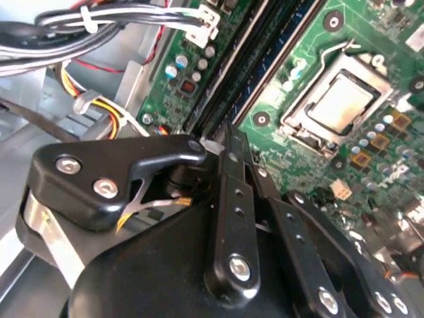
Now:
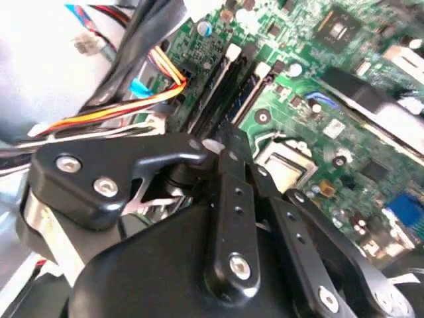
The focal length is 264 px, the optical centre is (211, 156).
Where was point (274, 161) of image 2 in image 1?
[341, 82]
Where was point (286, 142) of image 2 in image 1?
[359, 56]
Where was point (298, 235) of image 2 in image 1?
on the gripper
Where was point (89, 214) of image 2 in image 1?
on the gripper
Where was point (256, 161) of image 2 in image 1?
[319, 81]
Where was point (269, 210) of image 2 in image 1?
on the gripper
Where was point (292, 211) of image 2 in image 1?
on the gripper
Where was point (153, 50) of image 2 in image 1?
out of view
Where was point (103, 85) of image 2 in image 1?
out of view
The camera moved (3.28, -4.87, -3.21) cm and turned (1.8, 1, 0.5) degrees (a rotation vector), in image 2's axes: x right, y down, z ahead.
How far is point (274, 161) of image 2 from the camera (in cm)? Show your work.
In image 1: (341, 82)
Lens distortion: small
Without the rotation = (341, 82) rotated by (-1.8, -1, -0.5) degrees = (334, 90)
Disparity in y = 90 - 161 = -71 px
Pixels from centre = 90 - 156 = -66 px
Depth = (focal length · move down - pixels from centre · move ahead) / disparity = (264 · (-4.87) - (-66) · (-3.21)) / (-71) = (-1285.68 - 211.86) / (-71) = -1497.54 / (-71) = 21.1 cm
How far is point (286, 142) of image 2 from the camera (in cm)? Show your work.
In image 1: (359, 56)
Lens distortion: small
Without the rotation = (359, 56) rotated by (-1.8, -1, -0.5) degrees = (351, 65)
Disparity in y = 65 - 142 = -77 px
Pixels from centre = 65 - 156 = -91 px
Depth = (focal length · move down - pixels from centre · move ahead) / disparity = (264 · (-4.87) - (-91) · (-3.21)) / (-77) = (-1285.68 - 292.11) / (-77) = -1577.79 / (-77) = 20.5 cm
